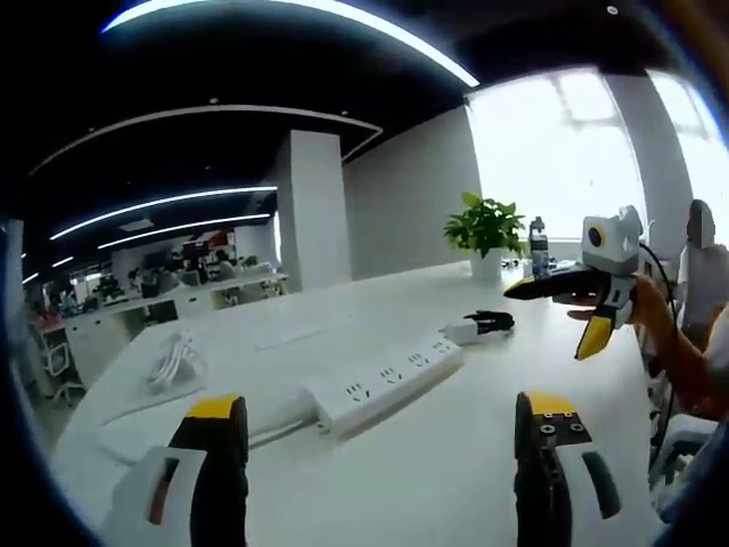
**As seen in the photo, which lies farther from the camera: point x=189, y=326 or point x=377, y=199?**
Point x=377, y=199

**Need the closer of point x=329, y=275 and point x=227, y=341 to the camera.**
Point x=227, y=341

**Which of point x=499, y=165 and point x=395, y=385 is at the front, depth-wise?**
Point x=395, y=385

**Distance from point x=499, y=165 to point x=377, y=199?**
Roughly 1.9 metres

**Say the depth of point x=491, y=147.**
Roughly 2.0 metres

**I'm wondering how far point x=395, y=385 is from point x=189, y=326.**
Roughly 0.8 metres

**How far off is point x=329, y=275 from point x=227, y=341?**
Roughly 2.7 metres

